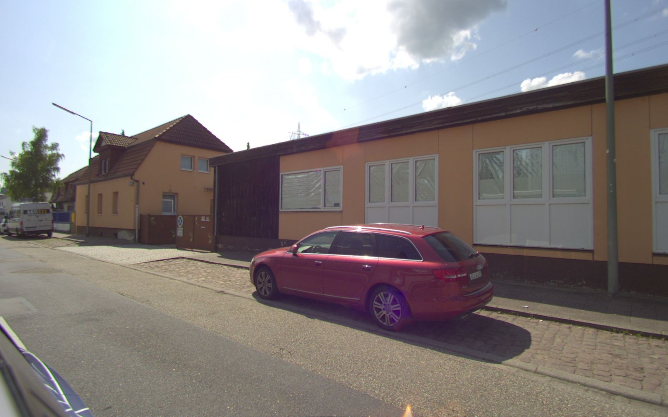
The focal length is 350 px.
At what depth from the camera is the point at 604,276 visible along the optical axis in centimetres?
653

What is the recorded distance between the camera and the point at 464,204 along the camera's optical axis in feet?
27.0

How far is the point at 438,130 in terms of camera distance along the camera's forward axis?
8.72 metres

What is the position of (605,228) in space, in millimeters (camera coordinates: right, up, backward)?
(5207, -386, -6542)

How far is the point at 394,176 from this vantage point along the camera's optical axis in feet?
32.0

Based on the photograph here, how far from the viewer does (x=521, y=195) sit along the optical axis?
24.5ft

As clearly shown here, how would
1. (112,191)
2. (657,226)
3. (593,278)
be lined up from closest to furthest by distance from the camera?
(657,226) < (593,278) < (112,191)

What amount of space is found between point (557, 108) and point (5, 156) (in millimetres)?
59369

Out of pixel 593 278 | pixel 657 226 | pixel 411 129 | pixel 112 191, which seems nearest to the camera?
pixel 657 226

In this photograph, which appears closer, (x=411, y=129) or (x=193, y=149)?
(x=411, y=129)

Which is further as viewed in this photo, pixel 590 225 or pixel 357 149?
pixel 357 149

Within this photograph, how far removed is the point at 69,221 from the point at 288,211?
2847cm

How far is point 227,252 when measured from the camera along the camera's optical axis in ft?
42.1

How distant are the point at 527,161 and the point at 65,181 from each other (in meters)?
59.5

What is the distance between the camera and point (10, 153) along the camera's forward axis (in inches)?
2057

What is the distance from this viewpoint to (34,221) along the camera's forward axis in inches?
992

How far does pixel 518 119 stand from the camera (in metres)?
7.56

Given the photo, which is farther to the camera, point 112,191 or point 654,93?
point 112,191

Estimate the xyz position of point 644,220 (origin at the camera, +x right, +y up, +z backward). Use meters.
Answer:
(5.63, -0.24, -6.19)

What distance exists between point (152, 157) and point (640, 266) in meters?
23.0

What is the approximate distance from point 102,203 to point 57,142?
3029cm

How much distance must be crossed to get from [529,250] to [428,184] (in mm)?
2742

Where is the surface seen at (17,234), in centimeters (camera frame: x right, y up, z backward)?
(-2262, -194, -2521)
